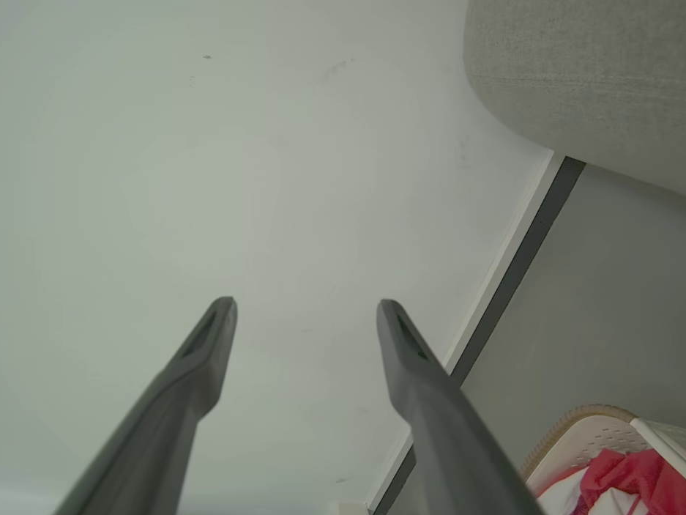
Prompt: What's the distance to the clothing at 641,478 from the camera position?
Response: 356 mm

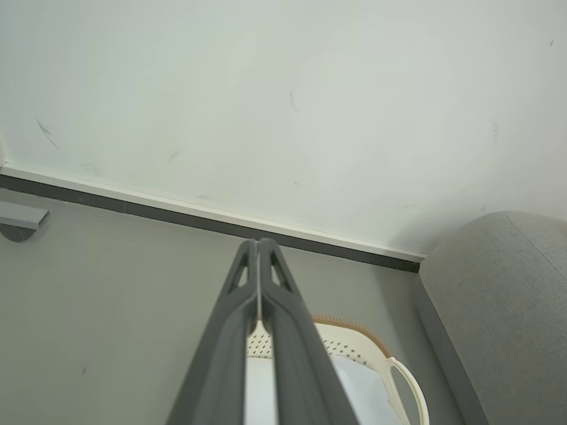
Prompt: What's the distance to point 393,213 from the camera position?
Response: 766 mm

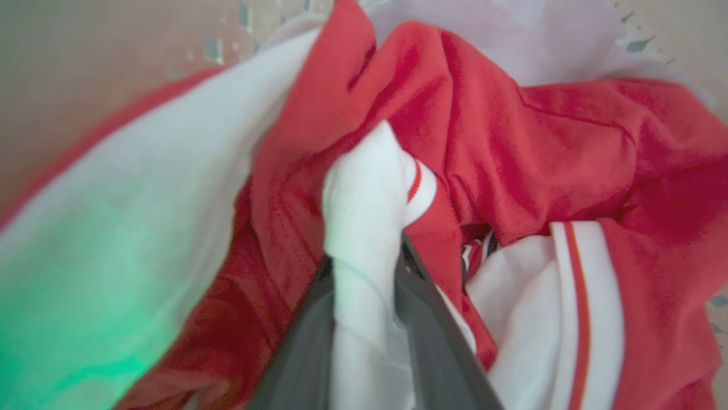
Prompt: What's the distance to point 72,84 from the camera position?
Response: 147 mm

